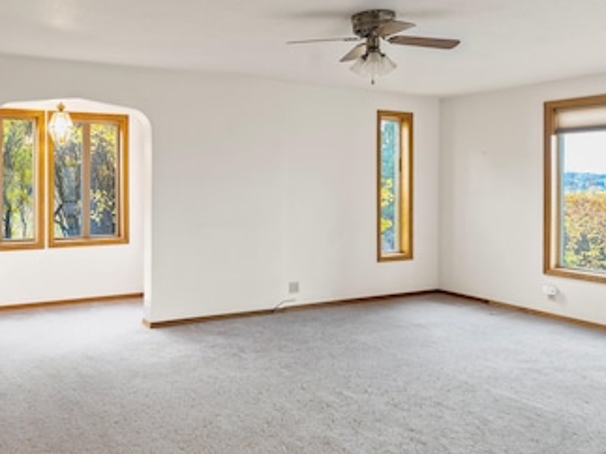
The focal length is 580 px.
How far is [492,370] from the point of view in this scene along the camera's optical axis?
15.8 ft

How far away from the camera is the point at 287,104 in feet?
20.5

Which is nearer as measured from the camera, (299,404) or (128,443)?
(128,443)

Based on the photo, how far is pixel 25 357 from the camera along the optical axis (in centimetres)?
445

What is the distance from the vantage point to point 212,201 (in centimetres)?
576

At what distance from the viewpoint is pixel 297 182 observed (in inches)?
252

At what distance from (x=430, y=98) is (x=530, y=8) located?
381 cm

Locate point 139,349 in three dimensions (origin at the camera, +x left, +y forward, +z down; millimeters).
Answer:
(1393, 4820, 1038)

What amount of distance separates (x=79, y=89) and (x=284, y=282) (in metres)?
2.97

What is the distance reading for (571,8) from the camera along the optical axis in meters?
3.81

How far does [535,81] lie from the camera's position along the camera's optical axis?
6.53 metres

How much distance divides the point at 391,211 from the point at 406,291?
101 centimetres

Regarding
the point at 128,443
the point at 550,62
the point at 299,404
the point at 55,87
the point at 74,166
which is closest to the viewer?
the point at 128,443

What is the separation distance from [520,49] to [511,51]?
77mm

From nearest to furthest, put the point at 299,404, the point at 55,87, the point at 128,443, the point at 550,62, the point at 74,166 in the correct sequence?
the point at 128,443 < the point at 299,404 < the point at 55,87 < the point at 550,62 < the point at 74,166

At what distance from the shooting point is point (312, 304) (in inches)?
261

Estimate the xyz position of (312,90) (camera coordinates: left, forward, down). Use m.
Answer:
(-0.08, 6.43, -1.51)

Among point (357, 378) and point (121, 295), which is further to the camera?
point (121, 295)

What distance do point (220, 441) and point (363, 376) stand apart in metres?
1.52

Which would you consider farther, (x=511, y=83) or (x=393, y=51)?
(x=511, y=83)

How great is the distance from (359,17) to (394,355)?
2749 mm

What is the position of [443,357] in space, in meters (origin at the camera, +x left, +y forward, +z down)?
(-1.08, 5.07, 1.03)

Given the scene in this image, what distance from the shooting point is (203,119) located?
5.63 m
